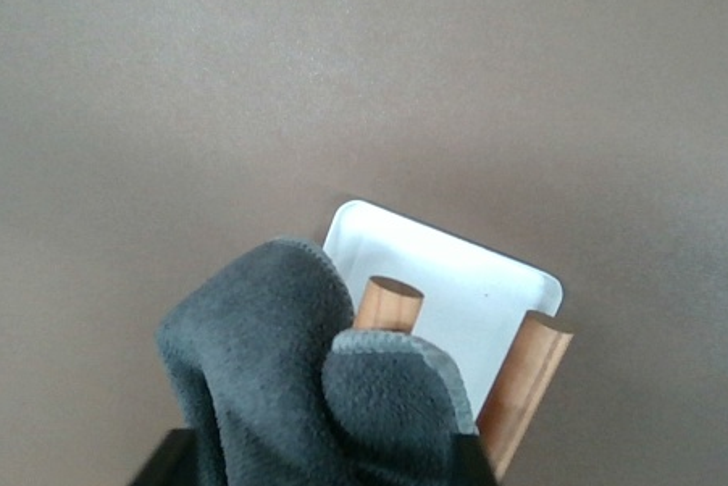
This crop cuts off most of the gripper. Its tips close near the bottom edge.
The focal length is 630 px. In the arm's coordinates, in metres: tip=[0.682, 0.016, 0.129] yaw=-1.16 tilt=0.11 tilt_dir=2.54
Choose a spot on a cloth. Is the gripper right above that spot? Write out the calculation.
Cloth: pixel (310, 402)
Spot straight below the gripper: (324, 482)
Error right in the picture: about -0.003 m
Error up in the picture: about 0.021 m
Picture right, in the arm's axes = (cos(yaw), sin(yaw)) = (cos(-1.16), sin(-1.16)) = (0.399, -0.917)
Picture up, in the arm's axes = (-sin(yaw), cos(yaw)) = (0.917, 0.399)
Move = error right * picture right + error up * picture up = -0.003 * (0.399, -0.917) + 0.021 * (0.917, 0.399) = (0.018, 0.011) m
Goal = tip + move = (0.682, 0.016) + (0.018, 0.011) = (0.700, 0.027) m
Length of the move = sqrt(0.018^2 + 0.011^2) = 0.021 m
Lined up (within 0.02 m)? 0.021 >= 0.02, so no
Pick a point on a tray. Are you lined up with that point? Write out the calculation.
Tray: pixel (464, 288)
Spot straight below the gripper: (324, 482)
Error right in the picture: about 0.043 m
Error up in the picture: about 0.025 m
Picture right, in the arm's axes = (cos(yaw), sin(yaw)) = (cos(-1.16), sin(-1.16)) = (0.399, -0.917)
Picture up, in the arm's axes = (-sin(yaw), cos(yaw)) = (0.917, 0.399)
Move = error right * picture right + error up * picture up = 0.043 * (0.399, -0.917) + 0.025 * (0.917, 0.399) = (0.040, -0.029) m
Goal = tip + move = (0.682, 0.016) + (0.040, -0.029) = (0.722, -0.013) m
Length of the move = sqrt(0.040^2 + (-0.029)^2) = 0.049 m
Lined up (within 0.02 m)? 0.049 >= 0.02, so no
